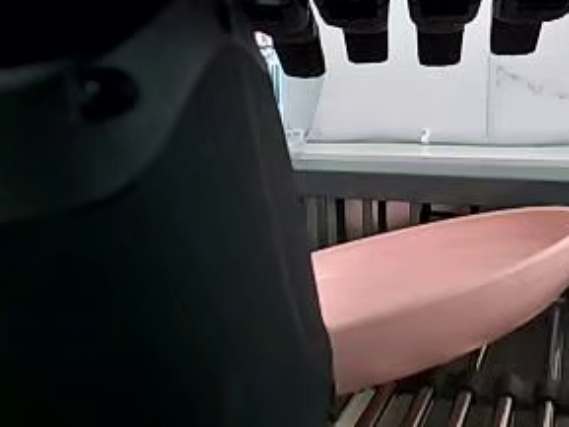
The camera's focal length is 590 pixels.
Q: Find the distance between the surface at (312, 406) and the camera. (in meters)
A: 0.071 m
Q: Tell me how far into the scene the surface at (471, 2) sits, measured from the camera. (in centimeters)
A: 9.7 cm
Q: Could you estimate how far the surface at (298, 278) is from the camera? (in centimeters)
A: 7.2 cm
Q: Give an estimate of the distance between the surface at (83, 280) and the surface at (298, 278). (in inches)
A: 1.1 in
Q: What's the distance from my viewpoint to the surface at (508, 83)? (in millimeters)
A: 408 mm
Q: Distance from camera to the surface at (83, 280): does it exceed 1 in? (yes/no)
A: yes
